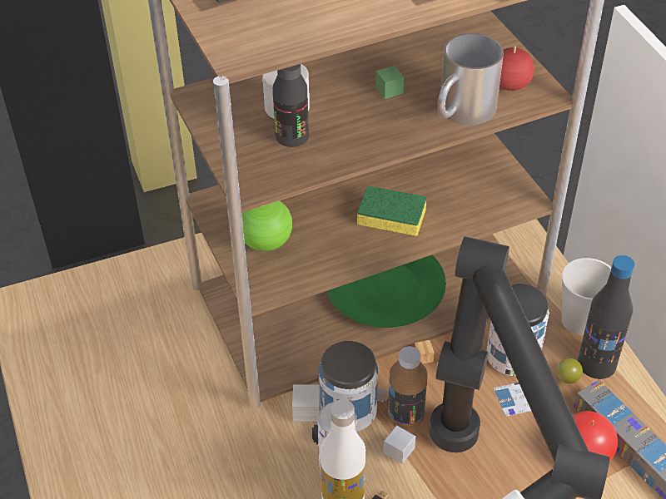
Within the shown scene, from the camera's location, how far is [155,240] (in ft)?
9.752

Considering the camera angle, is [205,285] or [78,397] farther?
[205,285]

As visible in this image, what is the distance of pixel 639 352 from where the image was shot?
86.50 inches

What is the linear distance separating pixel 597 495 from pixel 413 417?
0.397 meters

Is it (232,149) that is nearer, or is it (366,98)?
(232,149)

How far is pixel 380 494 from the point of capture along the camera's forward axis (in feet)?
5.147

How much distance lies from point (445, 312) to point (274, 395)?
314 mm

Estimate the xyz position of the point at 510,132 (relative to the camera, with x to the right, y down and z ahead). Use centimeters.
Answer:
(51.9, -34.2, 325.8)

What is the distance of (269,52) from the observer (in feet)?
4.170

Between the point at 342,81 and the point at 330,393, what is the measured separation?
441 millimetres

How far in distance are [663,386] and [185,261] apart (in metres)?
0.954

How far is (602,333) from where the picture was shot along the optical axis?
5.365ft

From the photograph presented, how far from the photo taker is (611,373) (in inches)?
67.30

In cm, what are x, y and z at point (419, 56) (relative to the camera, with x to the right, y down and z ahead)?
(12.4, -27.6, 159.5)

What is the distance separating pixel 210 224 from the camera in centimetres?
165.2

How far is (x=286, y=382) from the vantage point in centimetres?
170.4
